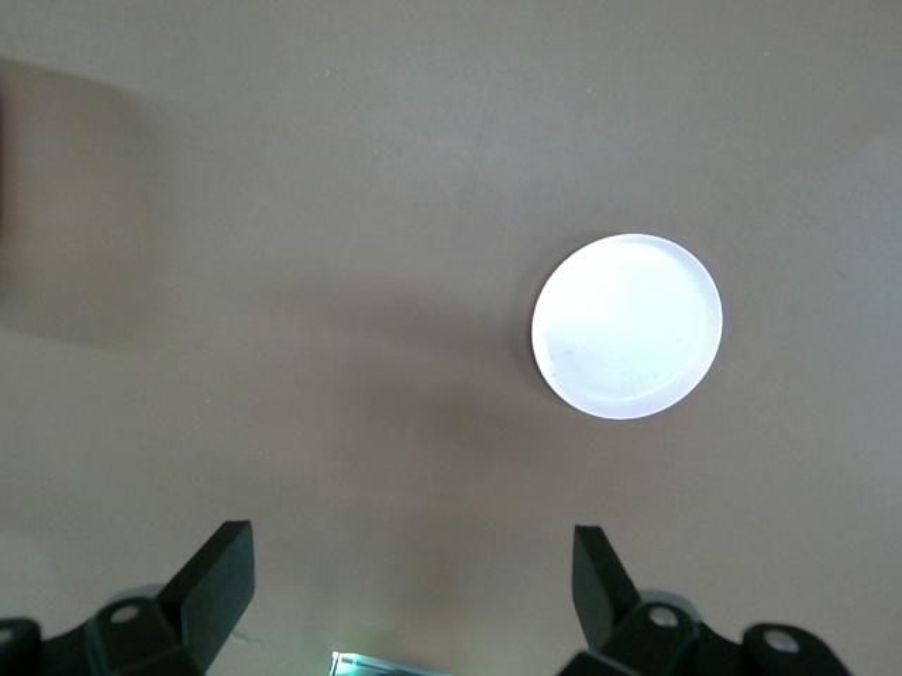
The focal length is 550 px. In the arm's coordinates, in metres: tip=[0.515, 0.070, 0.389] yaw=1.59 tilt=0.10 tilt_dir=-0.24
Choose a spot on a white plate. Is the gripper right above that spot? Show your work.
White plate: pixel (627, 317)
Going straight down, the gripper lands at: (449, 317)
Offset right in the image: about 0.178 m
Offset up in the image: about -0.001 m
Image right, in the arm's axes = (cos(yaw), sin(yaw)) = (cos(1.59), sin(1.59)) = (-0.019, 1.000)
Image up, in the arm's axes = (-sin(yaw), cos(yaw)) = (-1.000, -0.019)
Move = offset right * image right + offset up * image up = 0.178 * (-0.019, 1.000) + (-0.001) * (-1.000, -0.019) = (-0.002, 0.178) m
New position = tip + move = (0.515, 0.070) + (-0.002, 0.178) = (0.513, 0.248) m
Length of the move = sqrt((-0.002)^2 + 0.178^2) = 0.178 m
Lined up (within 0.02 m)? 0.178 >= 0.02, so no
